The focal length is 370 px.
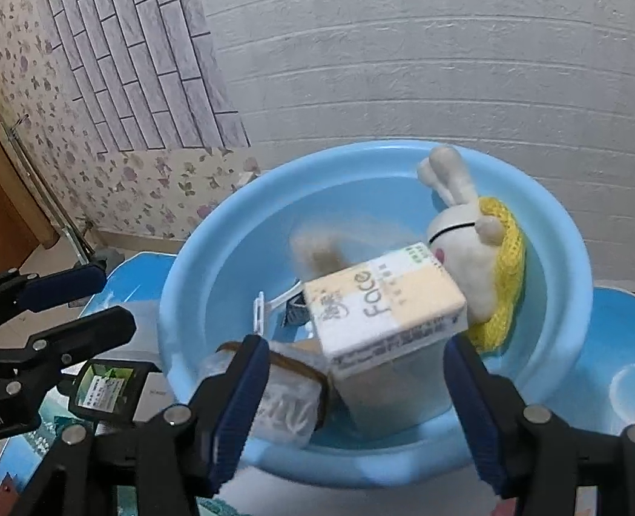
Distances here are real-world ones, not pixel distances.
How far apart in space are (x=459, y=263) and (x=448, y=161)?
64 millimetres

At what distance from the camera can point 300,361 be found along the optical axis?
0.166 meters

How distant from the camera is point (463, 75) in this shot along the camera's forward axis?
1.719 feet

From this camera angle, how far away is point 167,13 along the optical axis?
2.033 ft

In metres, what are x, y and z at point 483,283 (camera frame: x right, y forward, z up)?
(0.093, 0.193, -0.015)

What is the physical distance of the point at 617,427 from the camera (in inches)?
6.53

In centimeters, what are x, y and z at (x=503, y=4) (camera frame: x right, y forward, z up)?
(26.8, 40.9, 38.0)

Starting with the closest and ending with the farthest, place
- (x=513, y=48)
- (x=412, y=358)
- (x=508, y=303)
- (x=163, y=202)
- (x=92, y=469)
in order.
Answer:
(x=92, y=469) < (x=412, y=358) < (x=508, y=303) < (x=513, y=48) < (x=163, y=202)

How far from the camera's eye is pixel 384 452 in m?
0.129

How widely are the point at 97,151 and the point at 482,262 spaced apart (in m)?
1.263

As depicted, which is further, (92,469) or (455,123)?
(455,123)

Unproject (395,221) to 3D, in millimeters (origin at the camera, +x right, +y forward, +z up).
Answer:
(64, 300, 29)

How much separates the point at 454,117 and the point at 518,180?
0.427 m

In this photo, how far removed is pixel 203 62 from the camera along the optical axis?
690 mm

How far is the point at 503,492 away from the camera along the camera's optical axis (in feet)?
0.196

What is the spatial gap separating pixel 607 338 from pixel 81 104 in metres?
1.312

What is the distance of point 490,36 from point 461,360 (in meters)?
0.563

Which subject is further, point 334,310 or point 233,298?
point 233,298

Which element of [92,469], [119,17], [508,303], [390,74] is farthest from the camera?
[119,17]

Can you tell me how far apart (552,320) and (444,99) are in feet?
1.709

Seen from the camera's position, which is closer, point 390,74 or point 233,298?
point 233,298

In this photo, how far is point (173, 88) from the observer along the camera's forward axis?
76.9 cm

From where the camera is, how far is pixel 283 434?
5.51 inches
